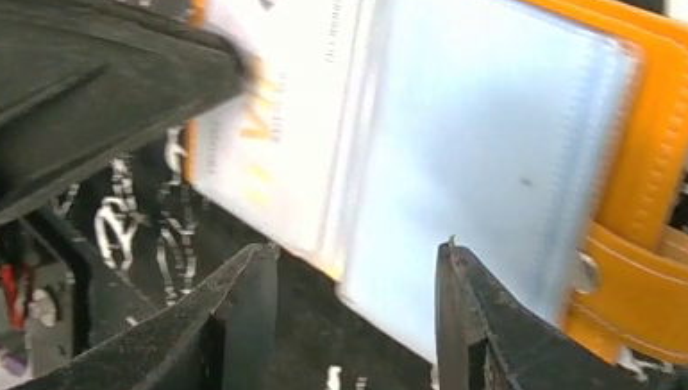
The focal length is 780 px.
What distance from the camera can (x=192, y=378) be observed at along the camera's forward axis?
0.09 metres

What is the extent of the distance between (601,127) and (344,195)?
0.271 ft

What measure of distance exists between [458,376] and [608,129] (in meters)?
0.07

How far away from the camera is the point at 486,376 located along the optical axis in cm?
8.4

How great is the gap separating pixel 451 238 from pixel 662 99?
6.0cm

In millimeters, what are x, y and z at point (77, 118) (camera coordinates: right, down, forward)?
(-70, -20, 210)

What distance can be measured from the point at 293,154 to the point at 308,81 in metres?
0.02

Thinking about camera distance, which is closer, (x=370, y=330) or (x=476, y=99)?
(x=476, y=99)

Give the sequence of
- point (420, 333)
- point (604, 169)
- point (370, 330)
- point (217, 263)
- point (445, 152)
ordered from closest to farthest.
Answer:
point (604, 169), point (445, 152), point (420, 333), point (370, 330), point (217, 263)

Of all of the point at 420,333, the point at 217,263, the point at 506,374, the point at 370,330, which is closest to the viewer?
the point at 506,374

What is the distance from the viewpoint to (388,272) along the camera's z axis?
20.0 cm

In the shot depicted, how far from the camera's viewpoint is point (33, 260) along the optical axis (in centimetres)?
39.5

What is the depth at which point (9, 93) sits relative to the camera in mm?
203

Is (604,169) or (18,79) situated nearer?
(604,169)

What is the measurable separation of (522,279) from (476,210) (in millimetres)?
19

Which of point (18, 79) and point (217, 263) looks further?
point (217, 263)

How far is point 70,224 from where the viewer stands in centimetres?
36.6

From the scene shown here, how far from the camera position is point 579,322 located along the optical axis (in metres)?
0.17

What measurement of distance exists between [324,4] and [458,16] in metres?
0.04

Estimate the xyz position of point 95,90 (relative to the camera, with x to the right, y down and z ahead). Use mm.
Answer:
(-65, -28, 207)

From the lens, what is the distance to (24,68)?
201 mm

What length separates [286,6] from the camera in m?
0.21

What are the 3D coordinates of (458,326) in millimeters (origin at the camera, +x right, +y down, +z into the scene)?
(16, 18, 105)
